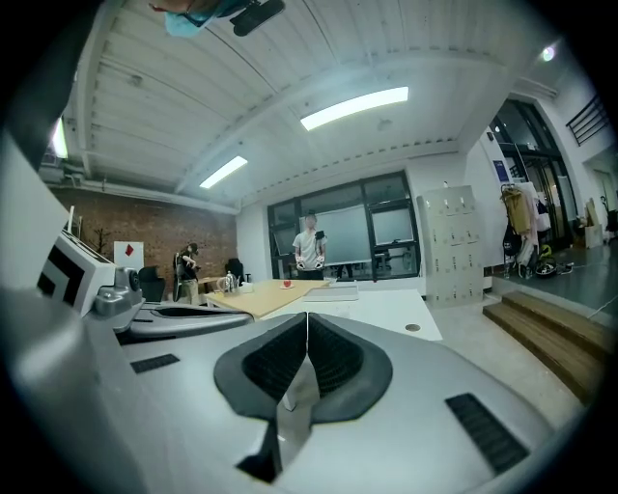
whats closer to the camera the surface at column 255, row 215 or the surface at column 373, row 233 The surface at column 373, row 233 is the nearer one.
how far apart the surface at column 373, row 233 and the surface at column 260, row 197 Close to 2.97 metres.
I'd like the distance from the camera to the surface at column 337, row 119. Roughly 1.68 metres from the viewpoint.
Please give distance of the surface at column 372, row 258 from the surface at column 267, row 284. The distance is about 2.13 metres.
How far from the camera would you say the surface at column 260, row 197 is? Close to 3.73 metres.
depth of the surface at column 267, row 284 About 1.78 metres.
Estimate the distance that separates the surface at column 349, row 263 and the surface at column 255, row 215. roughly 2.80 metres
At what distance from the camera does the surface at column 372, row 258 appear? Around 2.87 metres.
